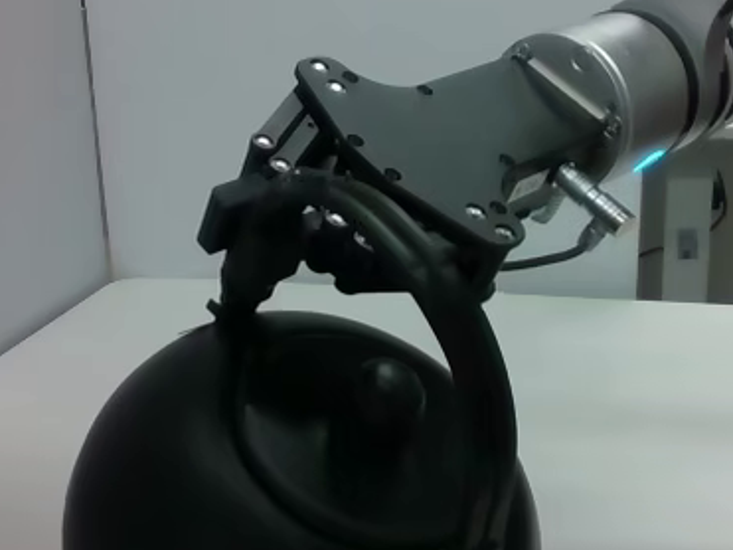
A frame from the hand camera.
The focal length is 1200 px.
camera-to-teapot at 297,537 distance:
26 centimeters
